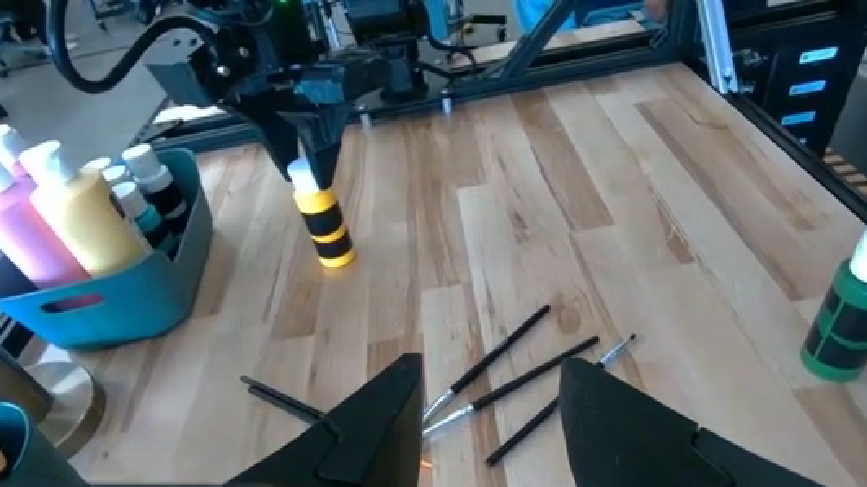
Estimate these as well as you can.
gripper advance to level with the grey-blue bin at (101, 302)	0.285m.
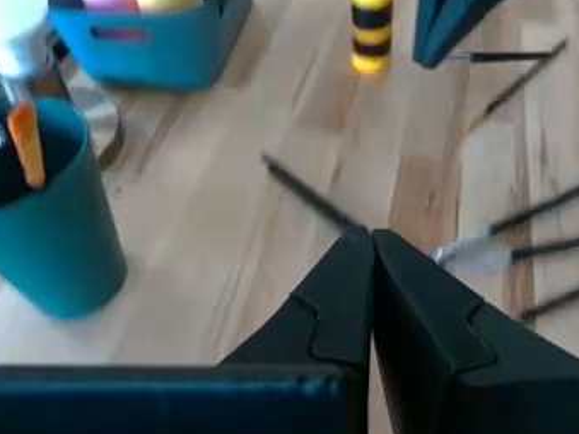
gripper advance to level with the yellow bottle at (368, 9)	0.350m.
